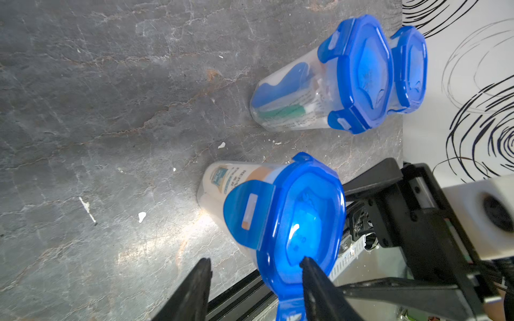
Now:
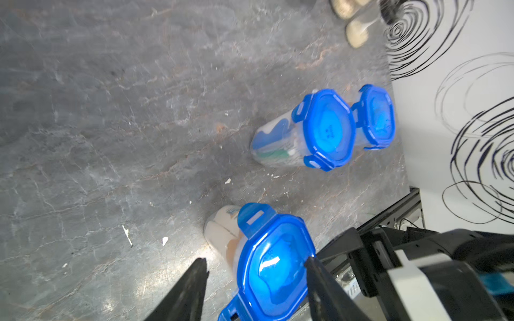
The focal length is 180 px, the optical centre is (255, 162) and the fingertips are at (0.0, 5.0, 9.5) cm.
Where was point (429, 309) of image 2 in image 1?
out of view
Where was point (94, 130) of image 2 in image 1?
[17, 55]
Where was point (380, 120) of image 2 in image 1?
[414, 76]
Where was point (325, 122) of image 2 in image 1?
[364, 64]
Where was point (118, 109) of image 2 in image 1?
[57, 25]
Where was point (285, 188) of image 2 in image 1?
[287, 157]
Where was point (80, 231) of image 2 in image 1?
[12, 205]
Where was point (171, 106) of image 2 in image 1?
[142, 33]
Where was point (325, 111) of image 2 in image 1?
[365, 49]
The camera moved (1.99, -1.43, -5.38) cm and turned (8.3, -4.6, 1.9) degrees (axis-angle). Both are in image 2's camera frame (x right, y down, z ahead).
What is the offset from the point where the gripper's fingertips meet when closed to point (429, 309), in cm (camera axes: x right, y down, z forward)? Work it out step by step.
Match in image 1: out of view, so can't triangulate
Depth by eye ≈ 11.3 cm
Right of the camera ≈ 11.0 cm
Down from the camera ≈ 8.7 cm
From the fingertips = (right, down, depth) - fingertips = (11.0, 8.7, 11.3) - (0.0, 5.0, 9.5) = (11.0, 3.7, 1.8) cm
Between the fingers? no
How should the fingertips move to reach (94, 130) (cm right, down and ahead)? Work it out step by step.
Match in image 1: (17, 55)
Lens distortion: small
Without the rotation = (17, 55) rotated by (-8.3, 4.6, -1.9) degrees = (63, 102)
Shift in x = 63 - 94 = -31 px
Pixels from centre = 63 - 255 = -192 px
Depth = (focal length * move right - pixels from centre * move ahead) / shift = (180 * 1.99 - (-192) * (-5.38)) / (-31) = (358.2 - 1032.96) / (-31) = -674.76 / (-31) = 21.8 cm
Right of the camera ≈ -19.5 cm
Down from the camera ≈ -3.6 cm
From the fingertips = (right, down, depth) - fingertips = (-19.5, -3.6, 21.8) - (0.0, 5.0, 9.5) = (-19.5, -8.6, 12.3) cm
Between the fingers? no
